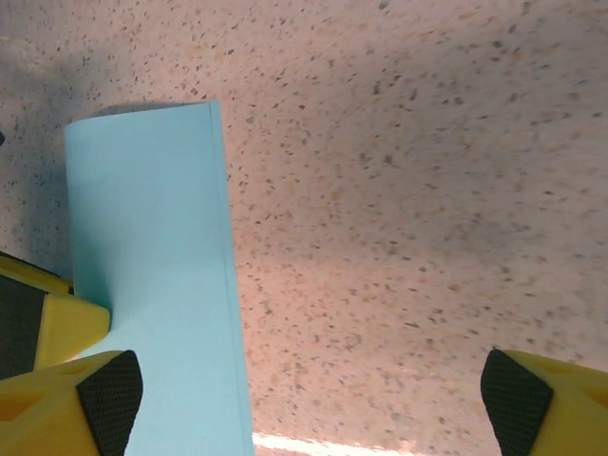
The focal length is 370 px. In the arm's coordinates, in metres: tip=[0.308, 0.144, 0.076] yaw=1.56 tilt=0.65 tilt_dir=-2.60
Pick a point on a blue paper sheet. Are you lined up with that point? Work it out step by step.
Blue paper sheet: pixel (150, 235)
Where the gripper would land if lowered vertically: (372, 326)
Offset right in the image ≈ -0.118 m
Offset up in the image ≈ 0.044 m
Image right, in the arm's axes = (cos(yaw), sin(yaw)) = (cos(1.56), sin(1.56)) = (0.011, 1.000)
Image up, in the arm's axes = (-sin(yaw), cos(yaw)) = (-1.000, 0.011)
Move = offset right × image right + offset up × image up = -0.118 × (0.011, 1.000) + 0.044 × (-1.000, 0.011) = (-0.045, -0.118) m
Goal = tip + move = (0.308, 0.144) + (-0.045, -0.118) = (0.263, 0.026) m
Length of the move = √((-0.045)² + (-0.118)²) = 0.126 m
Lined up (within 0.02 m)? 0.126 ≥ 0.02, so no
